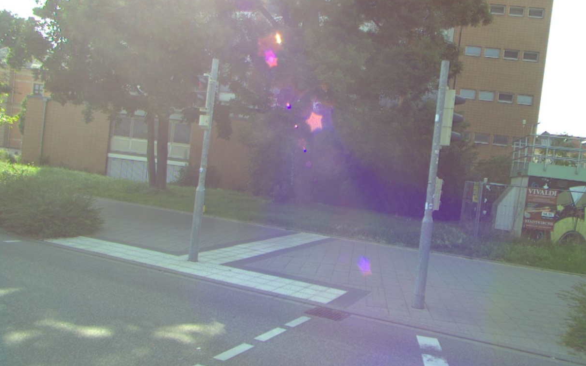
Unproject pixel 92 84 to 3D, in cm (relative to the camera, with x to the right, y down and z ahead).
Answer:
(-787, -372, 1951)

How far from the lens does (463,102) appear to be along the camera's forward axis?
22.8 ft

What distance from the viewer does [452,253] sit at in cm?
1228

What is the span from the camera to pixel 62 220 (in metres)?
10.1

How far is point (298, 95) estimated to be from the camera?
49.5 ft

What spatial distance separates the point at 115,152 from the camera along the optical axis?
33100mm

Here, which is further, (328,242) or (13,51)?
(13,51)

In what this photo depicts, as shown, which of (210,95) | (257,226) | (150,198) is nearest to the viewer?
(210,95)

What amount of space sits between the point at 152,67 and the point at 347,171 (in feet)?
33.7

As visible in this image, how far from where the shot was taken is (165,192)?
20.8 meters

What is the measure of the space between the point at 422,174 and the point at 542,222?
8777 mm

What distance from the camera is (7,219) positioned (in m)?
9.57

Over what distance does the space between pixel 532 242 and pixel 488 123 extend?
2949 cm

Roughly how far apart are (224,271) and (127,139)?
88.7ft

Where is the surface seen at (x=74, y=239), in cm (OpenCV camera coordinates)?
(-434, 109, 979)

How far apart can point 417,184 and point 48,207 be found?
52.3ft

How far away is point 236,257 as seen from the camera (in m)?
9.39

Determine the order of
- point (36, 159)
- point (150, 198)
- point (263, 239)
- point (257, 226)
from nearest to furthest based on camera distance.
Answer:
point (263, 239) → point (257, 226) → point (150, 198) → point (36, 159)

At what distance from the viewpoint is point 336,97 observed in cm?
1485

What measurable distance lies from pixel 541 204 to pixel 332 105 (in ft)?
22.8

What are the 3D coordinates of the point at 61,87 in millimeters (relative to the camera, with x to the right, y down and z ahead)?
(-8821, -3527, 19060)

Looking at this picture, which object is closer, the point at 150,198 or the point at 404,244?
the point at 404,244

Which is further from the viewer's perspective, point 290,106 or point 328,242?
point 290,106
